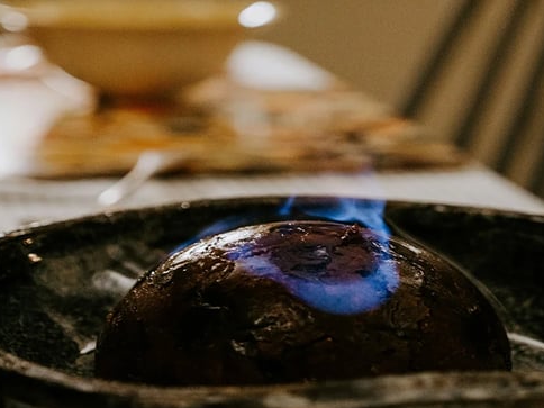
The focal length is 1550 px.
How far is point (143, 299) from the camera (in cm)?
61.8
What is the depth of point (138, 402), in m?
0.493
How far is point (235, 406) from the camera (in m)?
0.485
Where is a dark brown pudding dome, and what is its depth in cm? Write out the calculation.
Pixel: (298, 313)
Opposite edges: (109, 319), (493, 306)
Size in pixels = √((493 − 109)² + (319 − 306)²) = 384 px
Physical size ≈ 14.8 cm
Depth = focal length × physical size ÷ size in pixels = 1550 × 14.8 ÷ 384 = 59.7 cm
